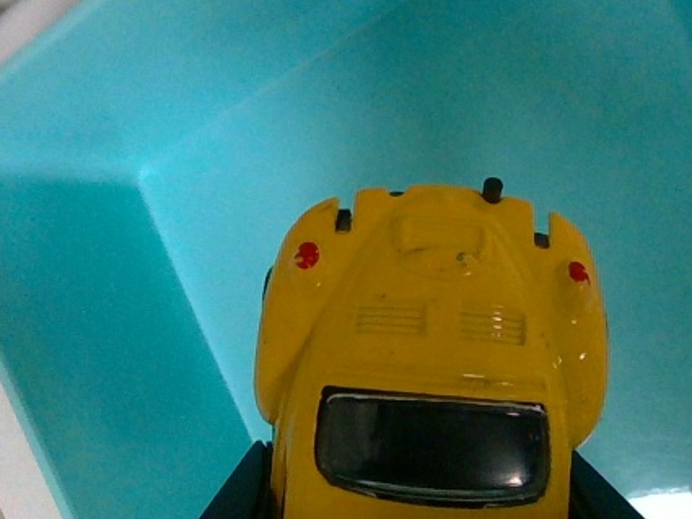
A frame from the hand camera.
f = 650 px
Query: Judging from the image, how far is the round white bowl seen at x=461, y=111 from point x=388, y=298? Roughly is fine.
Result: Not visible.
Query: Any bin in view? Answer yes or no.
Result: Yes.
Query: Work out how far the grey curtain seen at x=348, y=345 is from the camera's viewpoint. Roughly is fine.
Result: Not in view.
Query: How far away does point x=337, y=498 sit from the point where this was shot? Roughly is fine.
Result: 0.07 metres.
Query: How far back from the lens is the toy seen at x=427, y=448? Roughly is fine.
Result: 0.07 metres.
